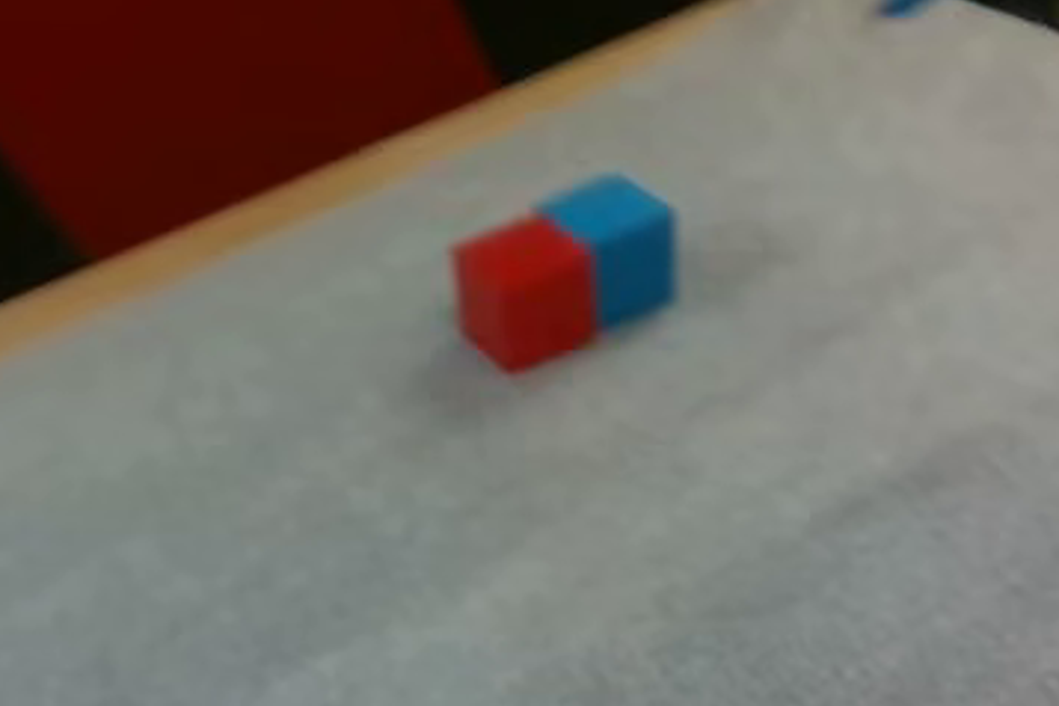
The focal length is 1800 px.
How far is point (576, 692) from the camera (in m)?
0.551
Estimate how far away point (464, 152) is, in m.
0.824
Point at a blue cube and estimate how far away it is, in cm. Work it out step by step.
Position in the image: (618, 218)
Edge pixels: (592, 183), (656, 307)
Apparent span = sqrt((656 - 592)^2 + (307 - 183)^2) = 140 px
Real span ≈ 5.4 cm
Distance from the camera = focal length * real span / apparent span = 1800 * 5.4 / 140 = 69.4 cm
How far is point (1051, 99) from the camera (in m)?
0.805
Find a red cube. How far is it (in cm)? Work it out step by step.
Position in the image: (526, 274)
Edge pixels: (462, 317), (592, 267)
Apparent span = sqrt((592 - 462)^2 + (317 - 267)^2) = 139 px
Real span ≈ 5.3 cm
Distance from the camera = focal length * real span / apparent span = 1800 * 5.3 / 139 = 68.6 cm
